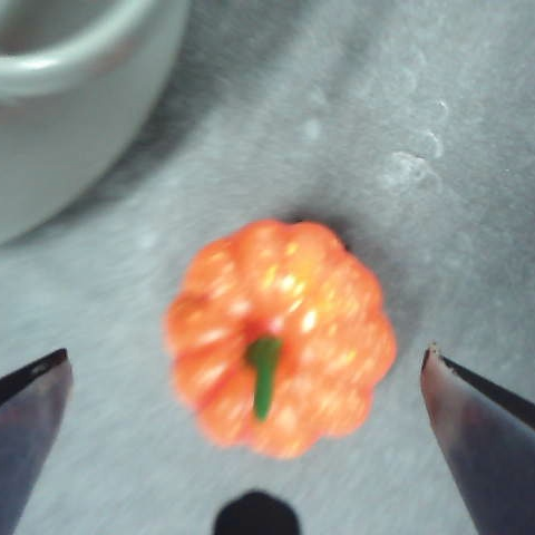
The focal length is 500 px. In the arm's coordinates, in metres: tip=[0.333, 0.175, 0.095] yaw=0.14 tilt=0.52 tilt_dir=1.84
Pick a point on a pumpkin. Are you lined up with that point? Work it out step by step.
Pumpkin: pixel (281, 336)
Spot straight below the gripper: (253, 358)
Offset right in the picture ≈ 0.009 m
Offset up in the picture ≈ 0.008 m
Picture right, in the arm's axes = (cos(yaw), sin(yaw)) = (cos(0.14), sin(0.14)) = (0.990, 0.140)
Picture up, in the arm's axes = (-sin(yaw), cos(yaw)) = (-0.140, 0.990)
Move = offset right × picture right + offset up × picture up = 0.009 × (0.990, 0.140) + 0.008 × (-0.140, 0.990) = (0.008, 0.009) m
New position = tip + move = (0.333, 0.175) + (0.008, 0.009) = (0.341, 0.184) m
Distance to move = √(0.008² + 0.009²) = 0.012 m
Lined up (within 0.02 m)? 0.012 < 0.02, so yes
